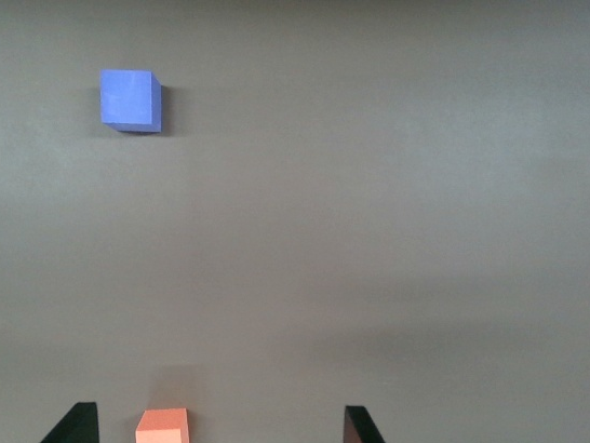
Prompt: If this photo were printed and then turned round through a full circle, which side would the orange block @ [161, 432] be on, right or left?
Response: Left.

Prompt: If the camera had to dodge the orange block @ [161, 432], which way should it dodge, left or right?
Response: Right.

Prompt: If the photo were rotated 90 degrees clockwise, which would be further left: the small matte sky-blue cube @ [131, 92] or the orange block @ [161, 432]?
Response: The orange block.

